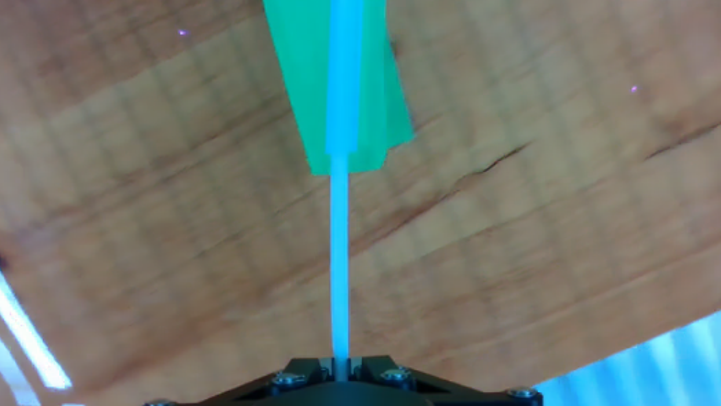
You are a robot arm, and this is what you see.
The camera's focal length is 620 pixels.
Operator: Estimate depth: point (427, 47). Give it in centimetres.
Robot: Looks like 57.4 centimetres.
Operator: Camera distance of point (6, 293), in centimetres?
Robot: I'd say 62.4 centimetres.
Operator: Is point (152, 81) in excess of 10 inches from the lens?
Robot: yes
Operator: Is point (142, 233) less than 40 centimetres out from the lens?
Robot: no
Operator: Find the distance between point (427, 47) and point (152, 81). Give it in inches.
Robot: Around 10.3 inches, point to point.
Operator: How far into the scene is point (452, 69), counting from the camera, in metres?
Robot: Estimated at 0.577 metres.
